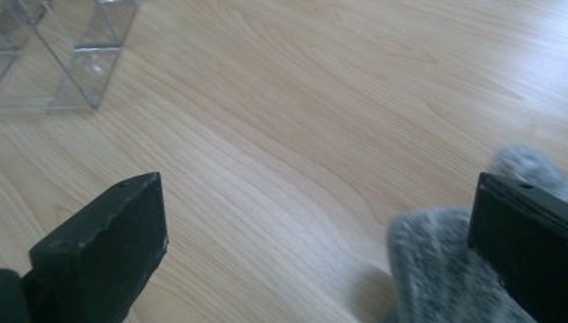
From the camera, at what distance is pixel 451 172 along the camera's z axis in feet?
0.729

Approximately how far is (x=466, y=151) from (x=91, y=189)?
0.264 metres

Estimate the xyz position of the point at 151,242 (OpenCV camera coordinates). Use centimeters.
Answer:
(-3.3, 2.0, 8.3)

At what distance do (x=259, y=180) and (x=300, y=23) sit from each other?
17.8 centimetres

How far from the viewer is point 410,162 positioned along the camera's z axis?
0.228 meters

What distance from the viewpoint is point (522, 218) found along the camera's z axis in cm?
7.3

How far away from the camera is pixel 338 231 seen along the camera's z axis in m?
0.202

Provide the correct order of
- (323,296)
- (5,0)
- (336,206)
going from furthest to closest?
(5,0)
(336,206)
(323,296)

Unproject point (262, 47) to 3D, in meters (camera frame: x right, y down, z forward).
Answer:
(-0.019, -0.104, 0.300)

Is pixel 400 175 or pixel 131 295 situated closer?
pixel 131 295

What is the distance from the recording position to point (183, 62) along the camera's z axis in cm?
29.3

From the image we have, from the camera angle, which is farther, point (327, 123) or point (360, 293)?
point (327, 123)

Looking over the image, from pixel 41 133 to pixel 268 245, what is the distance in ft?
0.662

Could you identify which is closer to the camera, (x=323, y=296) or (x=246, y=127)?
(x=323, y=296)

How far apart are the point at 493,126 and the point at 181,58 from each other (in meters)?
0.263

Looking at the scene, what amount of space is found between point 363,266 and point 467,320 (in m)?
0.069

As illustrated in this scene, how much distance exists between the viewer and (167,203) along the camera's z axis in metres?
0.217

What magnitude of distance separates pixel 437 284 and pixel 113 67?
0.301m

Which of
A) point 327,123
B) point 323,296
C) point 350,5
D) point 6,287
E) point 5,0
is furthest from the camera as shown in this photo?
point 5,0

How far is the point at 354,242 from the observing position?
0.198 m

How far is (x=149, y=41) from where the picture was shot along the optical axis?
31.2 cm

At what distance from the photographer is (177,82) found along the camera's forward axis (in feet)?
0.918

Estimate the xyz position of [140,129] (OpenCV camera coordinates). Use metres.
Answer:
(-0.110, -0.025, 0.253)
